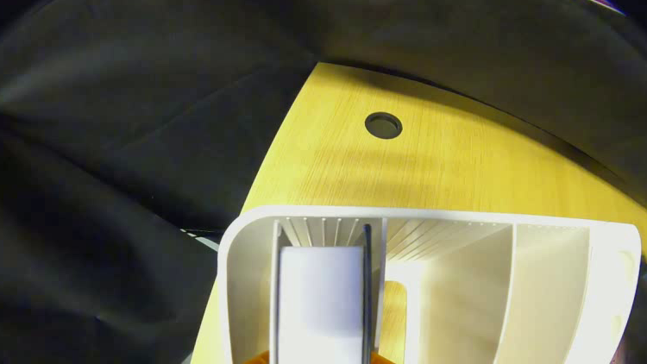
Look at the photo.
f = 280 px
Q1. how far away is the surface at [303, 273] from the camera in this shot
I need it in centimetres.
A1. 10.9 cm

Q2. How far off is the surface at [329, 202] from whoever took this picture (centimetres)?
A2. 37.1 cm

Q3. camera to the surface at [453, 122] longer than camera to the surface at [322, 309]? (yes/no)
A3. yes

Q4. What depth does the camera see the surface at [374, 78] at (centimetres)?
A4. 46.8 cm

